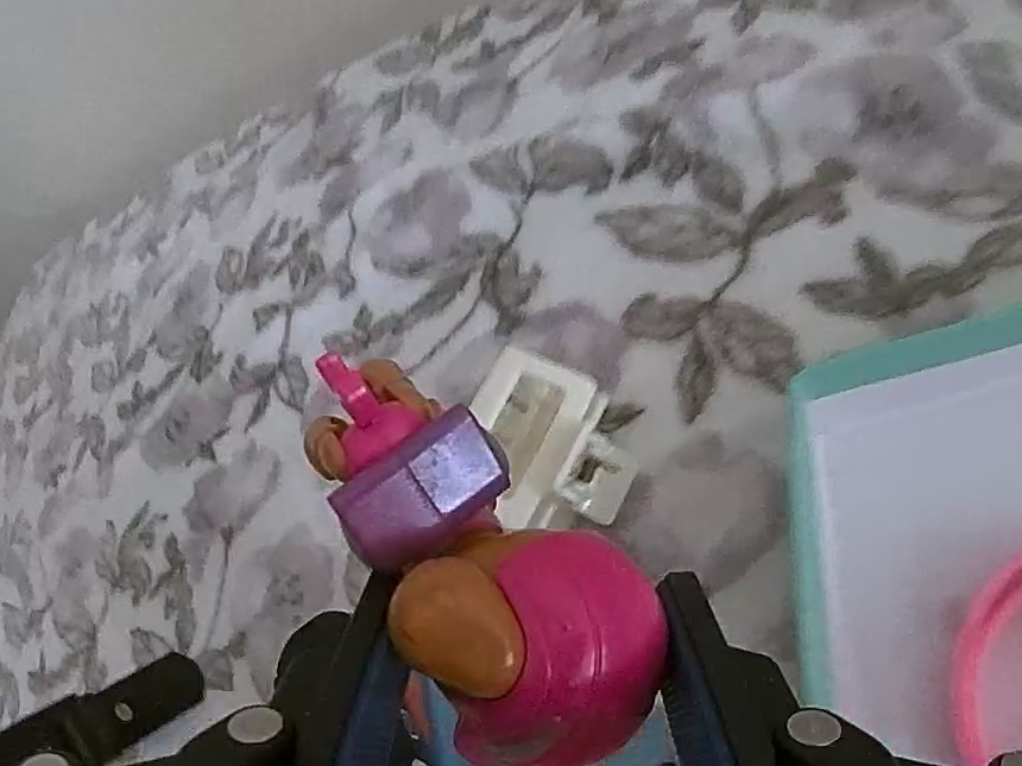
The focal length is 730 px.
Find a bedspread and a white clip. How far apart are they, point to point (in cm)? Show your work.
Bedspread: pixel (799, 130), depth: about 24.2 cm
White clip: pixel (542, 409), depth: about 21.9 cm
Difference across the image: about 13.9 cm
Depth difference = 24.2 - 21.9 = 2.3 cm
Distance = sqrt(difference across the image^2 + depth difference^2) = sqrt(13.9^2 + 2.3^2) = 14.1 cm
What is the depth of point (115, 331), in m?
0.497
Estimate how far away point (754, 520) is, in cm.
19.5
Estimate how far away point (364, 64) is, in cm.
46.9
